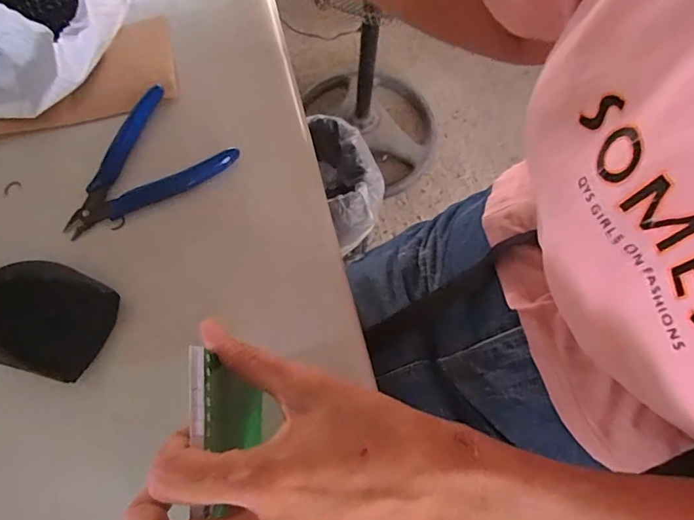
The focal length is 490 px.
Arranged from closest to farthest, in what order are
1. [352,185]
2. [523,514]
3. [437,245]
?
[523,514], [437,245], [352,185]

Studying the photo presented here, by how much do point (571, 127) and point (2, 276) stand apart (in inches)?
13.06

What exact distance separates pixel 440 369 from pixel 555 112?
0.249m

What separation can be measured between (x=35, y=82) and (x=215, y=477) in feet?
1.018

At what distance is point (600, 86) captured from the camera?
24.6 cm

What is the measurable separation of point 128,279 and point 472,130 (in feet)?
3.788

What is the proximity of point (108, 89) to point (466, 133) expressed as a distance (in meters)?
1.082

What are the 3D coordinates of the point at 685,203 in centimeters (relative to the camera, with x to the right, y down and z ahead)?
(13.8, -2.3, 21.3)

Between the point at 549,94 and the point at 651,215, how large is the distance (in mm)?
88

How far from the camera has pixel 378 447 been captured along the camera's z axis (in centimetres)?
21.1

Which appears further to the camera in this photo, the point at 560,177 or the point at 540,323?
the point at 540,323

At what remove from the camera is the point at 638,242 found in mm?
235

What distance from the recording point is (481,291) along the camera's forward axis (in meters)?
0.396

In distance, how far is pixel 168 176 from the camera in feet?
1.074

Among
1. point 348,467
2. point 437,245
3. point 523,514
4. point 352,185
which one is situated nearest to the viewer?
point 348,467

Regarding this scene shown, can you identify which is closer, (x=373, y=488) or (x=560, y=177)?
(x=373, y=488)

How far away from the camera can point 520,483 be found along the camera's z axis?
0.222 m

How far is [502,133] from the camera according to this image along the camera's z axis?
1.310 metres

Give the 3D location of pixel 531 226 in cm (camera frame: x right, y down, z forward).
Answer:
(13.5, -2.4, 37.3)

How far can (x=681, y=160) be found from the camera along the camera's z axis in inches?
8.23

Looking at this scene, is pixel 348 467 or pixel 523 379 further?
pixel 523 379

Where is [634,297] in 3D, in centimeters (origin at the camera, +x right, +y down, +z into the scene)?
(13.4, 1.8, 24.1)

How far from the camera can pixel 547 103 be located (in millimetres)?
275
